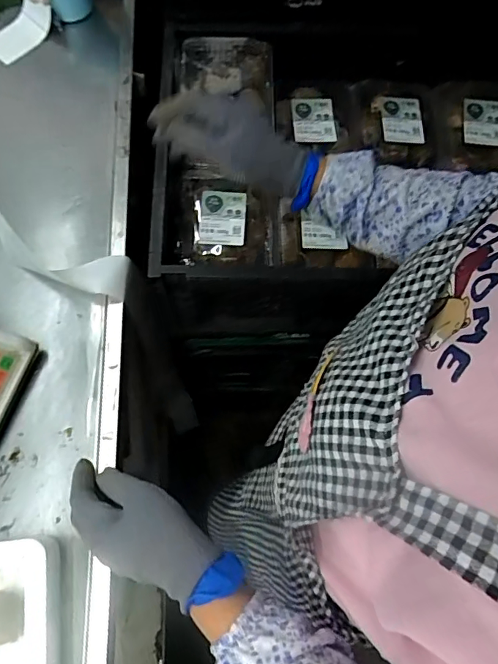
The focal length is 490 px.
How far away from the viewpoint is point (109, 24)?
827 mm

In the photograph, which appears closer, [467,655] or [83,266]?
[467,655]

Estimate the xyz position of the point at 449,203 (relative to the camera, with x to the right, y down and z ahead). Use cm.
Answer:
(18.9, -12.1, 45.7)

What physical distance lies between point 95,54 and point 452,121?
0.590m

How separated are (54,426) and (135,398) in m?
0.510

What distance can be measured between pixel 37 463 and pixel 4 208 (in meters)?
0.342

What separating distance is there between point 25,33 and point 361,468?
0.844m

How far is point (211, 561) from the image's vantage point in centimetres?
36.9

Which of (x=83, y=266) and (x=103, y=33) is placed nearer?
(x=83, y=266)

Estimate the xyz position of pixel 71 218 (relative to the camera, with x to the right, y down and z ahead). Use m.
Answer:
(-0.249, -0.160, 0.684)

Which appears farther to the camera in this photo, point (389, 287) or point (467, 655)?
point (389, 287)

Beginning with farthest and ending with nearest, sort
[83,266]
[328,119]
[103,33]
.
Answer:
1. [103,33]
2. [328,119]
3. [83,266]

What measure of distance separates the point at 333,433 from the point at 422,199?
0.279 m

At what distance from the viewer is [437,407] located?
0.239 meters

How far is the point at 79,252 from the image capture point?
66.3cm

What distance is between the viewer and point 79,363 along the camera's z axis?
61.4cm

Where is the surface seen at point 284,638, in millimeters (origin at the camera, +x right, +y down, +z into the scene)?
(25, 217, 345)

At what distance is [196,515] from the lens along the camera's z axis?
1492 millimetres

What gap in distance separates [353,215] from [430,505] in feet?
1.119

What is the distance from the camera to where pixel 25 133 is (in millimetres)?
716

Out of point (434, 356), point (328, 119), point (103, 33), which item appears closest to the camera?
point (434, 356)

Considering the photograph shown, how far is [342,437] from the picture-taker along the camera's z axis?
0.920 ft

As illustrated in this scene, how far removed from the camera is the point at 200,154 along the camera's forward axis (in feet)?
1.551
